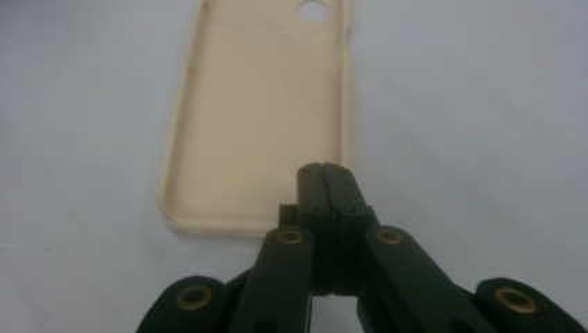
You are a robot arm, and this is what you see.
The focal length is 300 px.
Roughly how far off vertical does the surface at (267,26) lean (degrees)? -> 90
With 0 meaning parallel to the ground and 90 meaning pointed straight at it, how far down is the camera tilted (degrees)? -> 70
